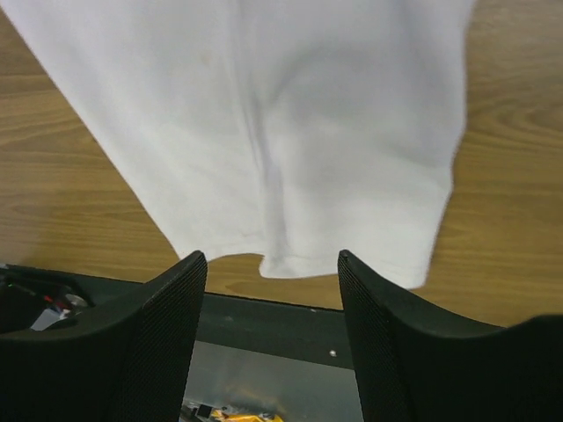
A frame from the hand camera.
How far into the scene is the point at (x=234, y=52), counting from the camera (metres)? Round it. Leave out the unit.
0.16

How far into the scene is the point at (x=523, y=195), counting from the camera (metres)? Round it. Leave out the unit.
0.17

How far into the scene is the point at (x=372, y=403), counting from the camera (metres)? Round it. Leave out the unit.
0.09

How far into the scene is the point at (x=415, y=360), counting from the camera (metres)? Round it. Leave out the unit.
0.06

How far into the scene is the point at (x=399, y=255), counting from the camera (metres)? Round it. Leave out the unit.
0.23

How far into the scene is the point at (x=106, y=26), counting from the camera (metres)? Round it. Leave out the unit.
0.16

